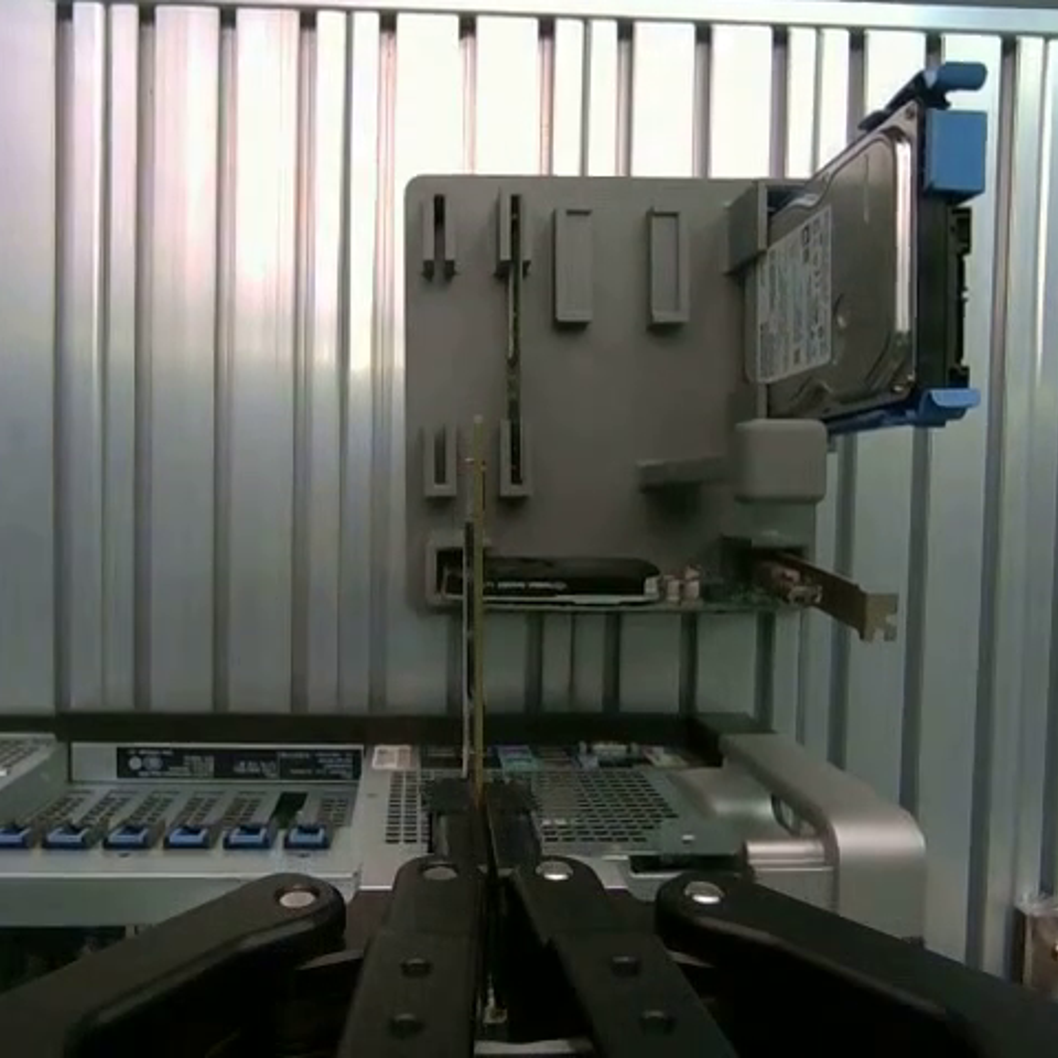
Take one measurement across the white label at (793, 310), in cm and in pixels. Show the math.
Actual size ≈ 6.2 cm
Opposite edges: (792, 376), (795, 228)
Size in the image = √((795 − 792)² + (376 − 228)²) = 148 px
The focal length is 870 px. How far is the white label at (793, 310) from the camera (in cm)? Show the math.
Depth = focal length × actual size / size in the image = 870 × 6.2 / 148 = 36.4 cm
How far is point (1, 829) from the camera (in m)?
0.29
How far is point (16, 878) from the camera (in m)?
0.27
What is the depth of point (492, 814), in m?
0.14
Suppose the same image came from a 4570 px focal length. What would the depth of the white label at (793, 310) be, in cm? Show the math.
Depth = focal length × actual size / size in the image = 4570 × 6.2 / 148 = 191.4 cm
